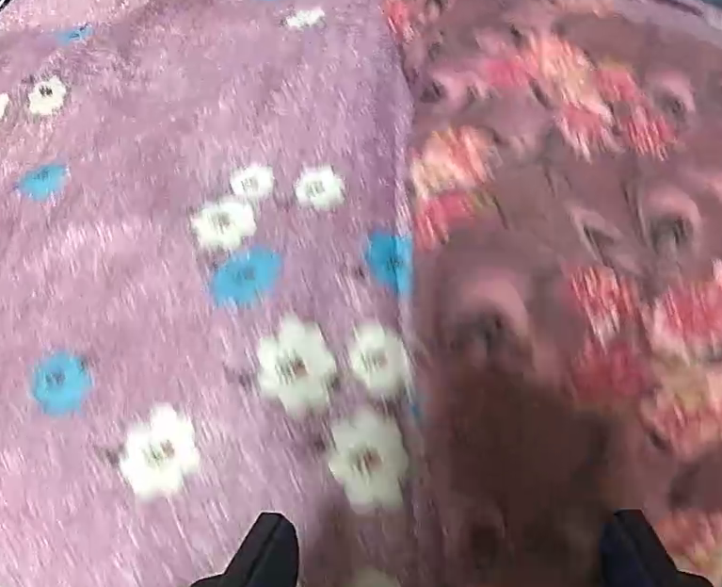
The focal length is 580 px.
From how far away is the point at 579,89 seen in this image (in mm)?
187

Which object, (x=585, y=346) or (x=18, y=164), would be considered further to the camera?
(x=18, y=164)

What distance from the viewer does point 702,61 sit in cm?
20.0

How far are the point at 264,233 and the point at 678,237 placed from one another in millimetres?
122

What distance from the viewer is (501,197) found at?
158 millimetres

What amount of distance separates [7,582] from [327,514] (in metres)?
0.090

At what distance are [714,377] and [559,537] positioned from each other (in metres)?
0.056

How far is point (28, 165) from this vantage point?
0.207 m

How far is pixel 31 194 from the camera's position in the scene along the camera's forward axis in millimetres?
195

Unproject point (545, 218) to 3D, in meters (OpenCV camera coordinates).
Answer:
(0.050, -0.021, 0.152)

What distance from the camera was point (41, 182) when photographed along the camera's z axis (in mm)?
199

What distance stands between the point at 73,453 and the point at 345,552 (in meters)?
0.076

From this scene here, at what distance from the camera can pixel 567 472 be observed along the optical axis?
11.4 centimetres

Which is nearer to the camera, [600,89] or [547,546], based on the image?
[547,546]

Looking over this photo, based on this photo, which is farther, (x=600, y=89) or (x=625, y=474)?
(x=600, y=89)

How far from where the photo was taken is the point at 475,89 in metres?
0.188

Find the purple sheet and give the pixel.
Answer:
(103, 283)

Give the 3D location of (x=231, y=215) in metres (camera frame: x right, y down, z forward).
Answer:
(-0.041, -0.025, 0.179)
